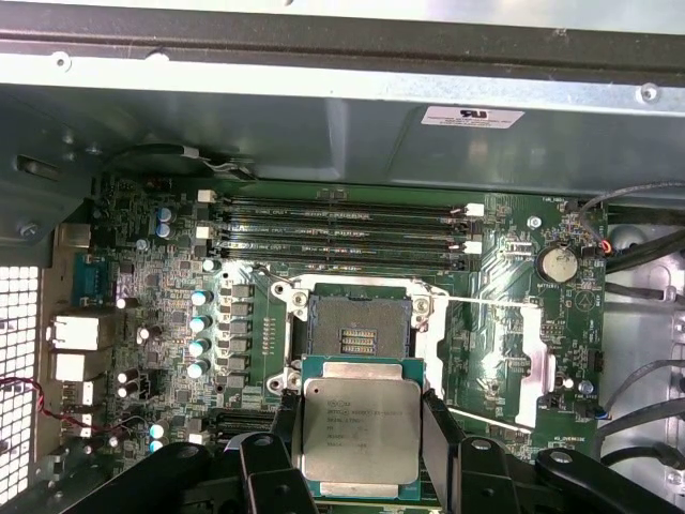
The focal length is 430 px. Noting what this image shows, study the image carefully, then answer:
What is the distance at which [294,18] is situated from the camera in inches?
3.84

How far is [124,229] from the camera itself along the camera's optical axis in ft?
0.826

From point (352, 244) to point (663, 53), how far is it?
0.555ft

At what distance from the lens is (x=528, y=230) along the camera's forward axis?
0.819 ft

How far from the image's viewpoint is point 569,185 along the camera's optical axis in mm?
230

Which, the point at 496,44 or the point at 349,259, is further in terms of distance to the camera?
the point at 349,259

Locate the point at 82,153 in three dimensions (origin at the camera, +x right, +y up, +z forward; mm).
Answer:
(-119, 52, 194)

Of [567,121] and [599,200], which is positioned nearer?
[567,121]

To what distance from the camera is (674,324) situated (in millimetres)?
262

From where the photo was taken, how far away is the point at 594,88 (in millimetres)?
98

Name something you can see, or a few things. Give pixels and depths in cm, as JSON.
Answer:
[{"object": "dark square socket", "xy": [359, 327], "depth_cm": 24.6}, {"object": "cpu", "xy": [359, 429], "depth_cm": 15.3}]

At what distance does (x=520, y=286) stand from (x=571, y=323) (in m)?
0.037

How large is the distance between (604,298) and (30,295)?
1.067 feet

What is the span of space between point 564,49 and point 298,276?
180 millimetres

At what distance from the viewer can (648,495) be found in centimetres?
8.7

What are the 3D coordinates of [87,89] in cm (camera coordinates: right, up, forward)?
(-6.2, 4.3, 10.3)

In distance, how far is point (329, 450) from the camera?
0.504ft

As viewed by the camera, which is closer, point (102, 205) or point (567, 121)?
point (567, 121)
